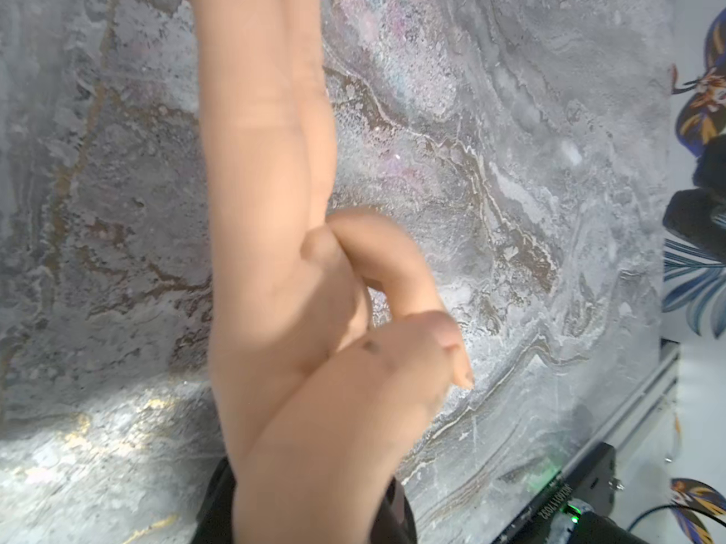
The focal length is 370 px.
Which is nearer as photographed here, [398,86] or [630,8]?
[398,86]

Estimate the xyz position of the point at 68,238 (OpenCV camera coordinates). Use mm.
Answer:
(-88, -10, 99)

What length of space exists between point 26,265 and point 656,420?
1.986ft

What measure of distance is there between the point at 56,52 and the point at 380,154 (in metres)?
0.126

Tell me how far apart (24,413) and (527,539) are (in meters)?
0.335

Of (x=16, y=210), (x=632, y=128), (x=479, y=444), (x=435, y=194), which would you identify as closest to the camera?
(x=16, y=210)

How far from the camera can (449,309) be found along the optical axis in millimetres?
223

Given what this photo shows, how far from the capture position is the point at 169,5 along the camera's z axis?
0.112 m

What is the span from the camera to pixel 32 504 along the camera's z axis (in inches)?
3.89

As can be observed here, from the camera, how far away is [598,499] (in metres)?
0.379

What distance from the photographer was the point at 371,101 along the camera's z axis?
6.71 inches

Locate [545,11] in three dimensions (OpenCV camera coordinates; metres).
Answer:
(0.110, -0.152, 0.256)

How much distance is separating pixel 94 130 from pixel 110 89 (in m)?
0.013

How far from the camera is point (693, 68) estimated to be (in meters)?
0.452

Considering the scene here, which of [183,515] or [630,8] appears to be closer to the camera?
[183,515]

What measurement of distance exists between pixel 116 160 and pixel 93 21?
0.037 m

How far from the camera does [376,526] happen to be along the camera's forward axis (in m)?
0.071

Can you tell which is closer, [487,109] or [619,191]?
[487,109]

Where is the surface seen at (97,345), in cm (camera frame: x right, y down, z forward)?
(-8.5, 2.2, 10.7)

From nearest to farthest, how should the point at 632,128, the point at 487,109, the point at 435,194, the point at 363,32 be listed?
the point at 363,32, the point at 435,194, the point at 487,109, the point at 632,128

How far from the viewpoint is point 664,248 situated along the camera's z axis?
0.469 metres

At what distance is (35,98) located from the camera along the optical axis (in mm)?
91

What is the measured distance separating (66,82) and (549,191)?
0.280m
